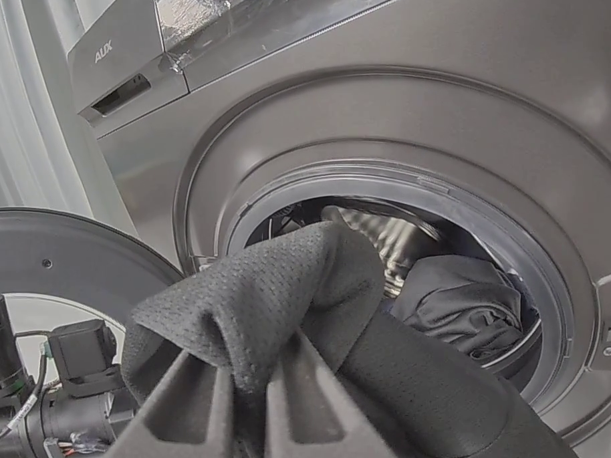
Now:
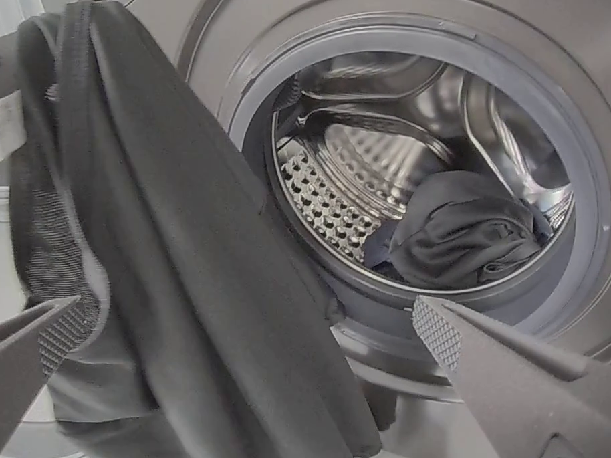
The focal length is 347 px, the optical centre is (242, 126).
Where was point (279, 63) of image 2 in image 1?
[273, 196]
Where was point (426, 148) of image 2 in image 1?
[417, 228]
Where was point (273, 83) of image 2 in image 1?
[268, 211]
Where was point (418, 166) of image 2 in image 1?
[412, 240]
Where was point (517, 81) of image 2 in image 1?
[486, 224]
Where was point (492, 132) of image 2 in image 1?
hidden
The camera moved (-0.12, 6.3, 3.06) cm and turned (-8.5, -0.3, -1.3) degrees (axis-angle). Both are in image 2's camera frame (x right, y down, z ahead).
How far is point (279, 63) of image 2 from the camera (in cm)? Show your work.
Same point in image 1: (273, 196)
Lens distortion: small
With the camera's turn undone = (273, 196) rotated by (8.5, 0.3, 1.3) degrees = (273, 144)
Shift in y = 144 - 63 = 81 px
Pixels from centre = 144 - 126 = 18 px
Depth = (focal length * move down - pixels from centre * move ahead) / shift = (347 * 6.3 - 18 * 3.06) / 81 = (2186.1 - 55.08) / 81 = 2131.02 / 81 = 26.3 cm
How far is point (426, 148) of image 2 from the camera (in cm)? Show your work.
Same point in image 1: (417, 228)
Lens distortion: too large to triangulate
Estimated depth ≈ 50.8 cm
